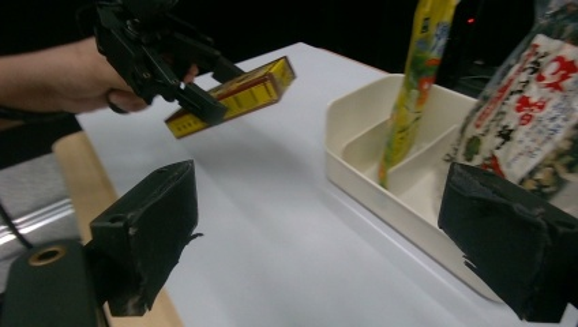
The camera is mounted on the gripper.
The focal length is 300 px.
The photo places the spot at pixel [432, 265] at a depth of 268 millimeters.
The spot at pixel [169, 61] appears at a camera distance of 292 millimeters.
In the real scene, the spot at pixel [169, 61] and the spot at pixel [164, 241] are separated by 266 millimeters, point to point.
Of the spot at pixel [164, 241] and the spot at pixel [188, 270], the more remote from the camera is the spot at pixel [188, 270].
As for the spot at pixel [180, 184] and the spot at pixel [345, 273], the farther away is the spot at pixel [345, 273].
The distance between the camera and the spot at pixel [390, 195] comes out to 270 millimeters.
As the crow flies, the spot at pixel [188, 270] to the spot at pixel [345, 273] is 145 millimeters.
